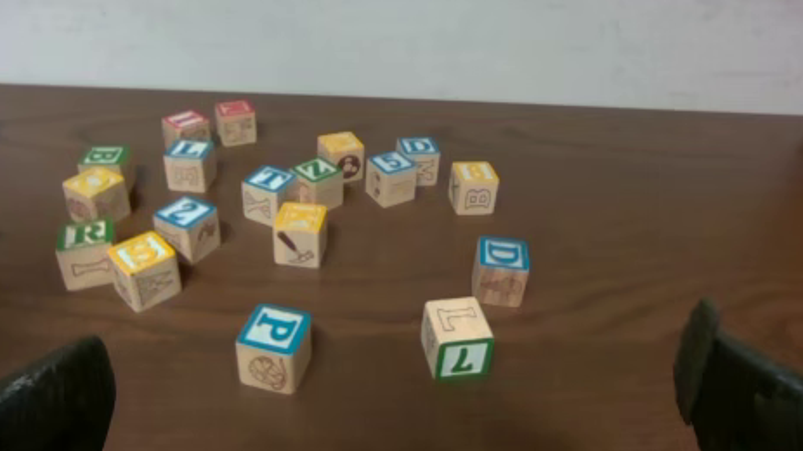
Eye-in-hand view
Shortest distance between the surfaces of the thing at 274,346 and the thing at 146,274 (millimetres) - 69 mm
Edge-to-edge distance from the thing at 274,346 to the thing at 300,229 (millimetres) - 72 mm
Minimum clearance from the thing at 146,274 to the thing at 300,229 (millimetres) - 59 mm
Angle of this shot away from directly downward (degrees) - 55°
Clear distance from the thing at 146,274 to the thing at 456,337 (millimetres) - 146 mm
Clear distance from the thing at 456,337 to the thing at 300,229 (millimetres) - 91 mm
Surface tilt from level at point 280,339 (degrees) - 2°
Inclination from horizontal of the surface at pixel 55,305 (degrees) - 0°
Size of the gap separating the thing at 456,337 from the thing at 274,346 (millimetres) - 58 mm
